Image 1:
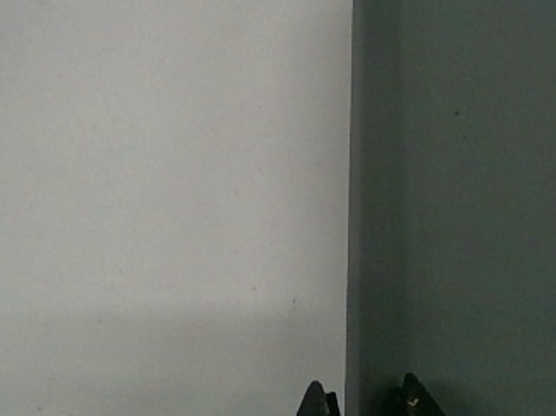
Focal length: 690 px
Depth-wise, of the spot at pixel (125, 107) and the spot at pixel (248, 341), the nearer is the spot at pixel (248, 341).
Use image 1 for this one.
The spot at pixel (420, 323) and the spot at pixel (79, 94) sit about 10.3 cm from each other.
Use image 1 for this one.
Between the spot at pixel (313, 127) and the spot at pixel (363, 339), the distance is 5.8 cm.
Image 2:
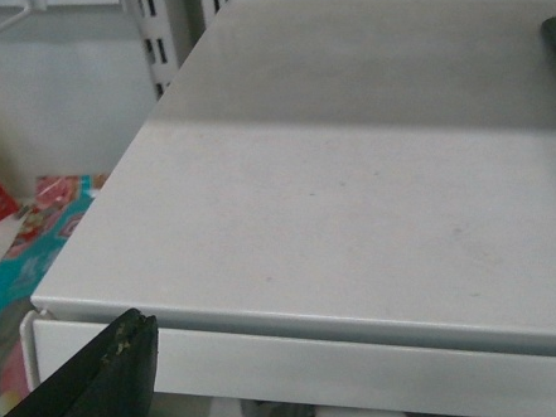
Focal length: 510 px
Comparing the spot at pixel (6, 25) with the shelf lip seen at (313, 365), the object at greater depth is the spot at pixel (6, 25).
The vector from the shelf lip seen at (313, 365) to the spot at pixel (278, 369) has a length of 1.4 cm.
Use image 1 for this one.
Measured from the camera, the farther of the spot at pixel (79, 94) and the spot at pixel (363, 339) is the spot at pixel (79, 94).
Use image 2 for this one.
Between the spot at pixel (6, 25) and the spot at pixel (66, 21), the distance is 6.1 cm.
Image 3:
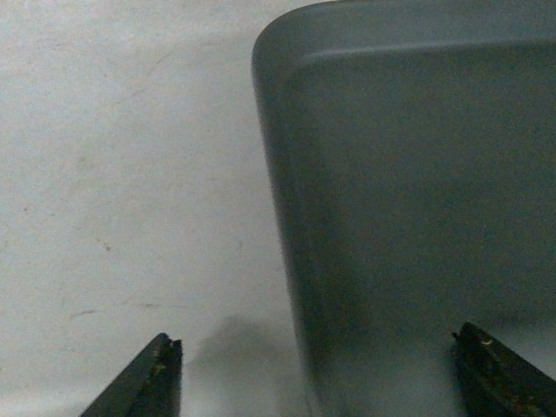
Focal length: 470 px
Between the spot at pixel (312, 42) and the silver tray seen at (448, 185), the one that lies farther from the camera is the spot at pixel (312, 42).
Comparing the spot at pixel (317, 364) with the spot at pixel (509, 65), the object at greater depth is the spot at pixel (509, 65).
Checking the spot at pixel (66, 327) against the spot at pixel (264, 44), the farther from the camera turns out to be the spot at pixel (264, 44).
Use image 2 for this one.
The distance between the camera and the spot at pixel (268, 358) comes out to 20.0 cm.
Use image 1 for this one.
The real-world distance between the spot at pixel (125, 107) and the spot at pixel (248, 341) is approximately 6.8 cm.
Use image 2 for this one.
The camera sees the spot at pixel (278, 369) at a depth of 20.1 cm.
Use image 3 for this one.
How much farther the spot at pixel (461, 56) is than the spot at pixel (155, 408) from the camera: 9.9 cm.
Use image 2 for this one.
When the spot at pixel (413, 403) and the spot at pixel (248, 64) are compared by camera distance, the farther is the spot at pixel (248, 64).
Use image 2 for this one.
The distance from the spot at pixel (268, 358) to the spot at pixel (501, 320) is 9.1 cm.
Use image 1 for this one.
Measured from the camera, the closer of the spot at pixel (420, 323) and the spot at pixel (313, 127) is the spot at pixel (420, 323).
